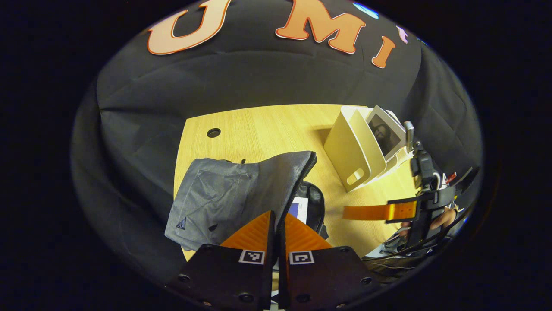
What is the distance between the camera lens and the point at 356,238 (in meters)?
0.31

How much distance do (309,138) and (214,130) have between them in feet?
1.27

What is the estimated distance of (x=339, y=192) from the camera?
40.4cm

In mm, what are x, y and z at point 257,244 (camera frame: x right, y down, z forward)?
(-12, 68, 79)

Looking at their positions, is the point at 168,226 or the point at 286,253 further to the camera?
the point at 168,226

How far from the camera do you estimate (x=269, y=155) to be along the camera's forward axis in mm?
464

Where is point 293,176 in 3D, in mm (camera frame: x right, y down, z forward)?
(19, 20, 131)

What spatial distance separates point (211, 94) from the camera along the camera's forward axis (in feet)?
1.54

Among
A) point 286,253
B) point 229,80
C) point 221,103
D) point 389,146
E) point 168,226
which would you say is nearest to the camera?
point 286,253

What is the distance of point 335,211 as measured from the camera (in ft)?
1.19

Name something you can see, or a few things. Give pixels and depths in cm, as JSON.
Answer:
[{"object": "cream bookshelf", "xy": [354, 147], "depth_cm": 35.3}, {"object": "dark portrait cover", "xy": [385, 134], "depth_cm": 32.8}]

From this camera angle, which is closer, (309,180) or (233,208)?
(233,208)

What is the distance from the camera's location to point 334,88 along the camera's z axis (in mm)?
593

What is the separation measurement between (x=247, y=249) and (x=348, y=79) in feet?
2.74

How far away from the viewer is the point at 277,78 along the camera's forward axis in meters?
0.48

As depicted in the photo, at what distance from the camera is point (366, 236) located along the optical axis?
30.8 cm

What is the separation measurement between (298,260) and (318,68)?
67.7 centimetres

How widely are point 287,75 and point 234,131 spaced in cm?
34.6
